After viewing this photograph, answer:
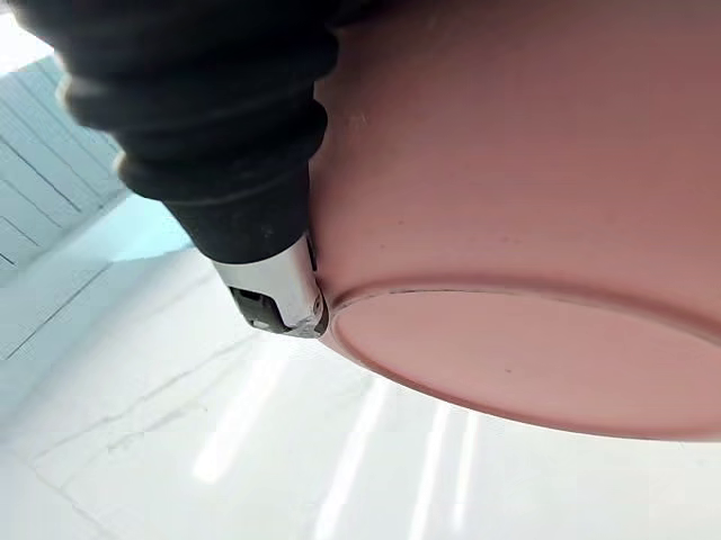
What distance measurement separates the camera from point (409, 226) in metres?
0.074

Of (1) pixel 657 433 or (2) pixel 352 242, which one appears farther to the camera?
(1) pixel 657 433

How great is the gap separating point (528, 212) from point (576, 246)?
0.038ft

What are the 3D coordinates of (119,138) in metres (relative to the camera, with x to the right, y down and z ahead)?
(-0.033, -0.021, 0.048)

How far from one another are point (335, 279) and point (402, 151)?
4.1cm

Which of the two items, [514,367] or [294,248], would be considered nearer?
[294,248]

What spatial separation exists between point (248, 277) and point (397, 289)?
36mm

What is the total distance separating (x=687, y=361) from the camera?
0.093 metres

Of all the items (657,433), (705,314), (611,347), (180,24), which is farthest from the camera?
(657,433)

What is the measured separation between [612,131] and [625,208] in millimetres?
14

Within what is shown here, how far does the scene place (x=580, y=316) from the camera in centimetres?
9.2

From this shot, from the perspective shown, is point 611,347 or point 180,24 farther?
point 611,347

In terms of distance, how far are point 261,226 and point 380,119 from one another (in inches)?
1.15

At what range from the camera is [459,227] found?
0.229ft

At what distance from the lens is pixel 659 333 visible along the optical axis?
8.8 cm

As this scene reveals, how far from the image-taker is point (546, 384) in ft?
0.422

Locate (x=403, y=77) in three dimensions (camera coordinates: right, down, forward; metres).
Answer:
(0.009, -0.035, 0.057)

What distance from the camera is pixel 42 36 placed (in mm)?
39

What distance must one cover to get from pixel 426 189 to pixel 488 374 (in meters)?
0.099

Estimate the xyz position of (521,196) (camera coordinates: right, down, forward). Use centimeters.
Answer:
(3.1, -1.6, 6.2)

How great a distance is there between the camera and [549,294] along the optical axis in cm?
7.2

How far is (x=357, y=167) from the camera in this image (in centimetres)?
6.9

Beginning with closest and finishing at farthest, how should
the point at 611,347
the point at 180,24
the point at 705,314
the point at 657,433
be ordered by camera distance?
the point at 180,24
the point at 705,314
the point at 611,347
the point at 657,433
